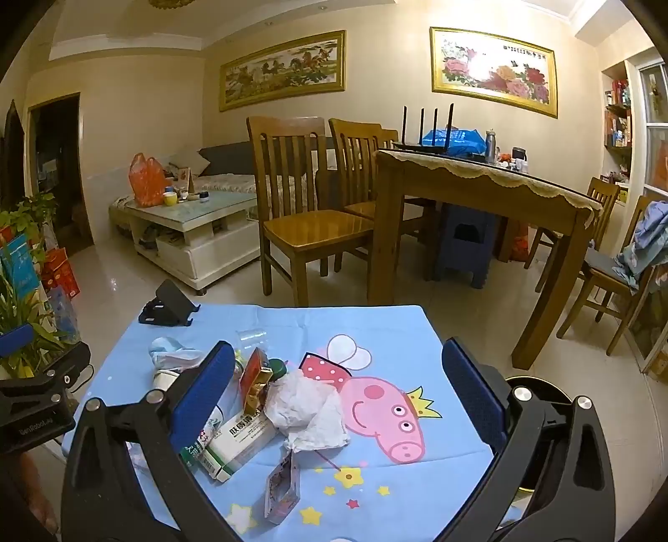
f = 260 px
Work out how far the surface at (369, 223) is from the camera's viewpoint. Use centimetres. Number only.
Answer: 109.9
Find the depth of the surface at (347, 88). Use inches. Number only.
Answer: 80.5
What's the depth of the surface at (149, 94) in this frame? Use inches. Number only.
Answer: 82.0
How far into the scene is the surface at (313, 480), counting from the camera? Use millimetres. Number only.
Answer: 212
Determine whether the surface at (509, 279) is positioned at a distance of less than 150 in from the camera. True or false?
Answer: True
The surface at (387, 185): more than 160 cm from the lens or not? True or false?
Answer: False
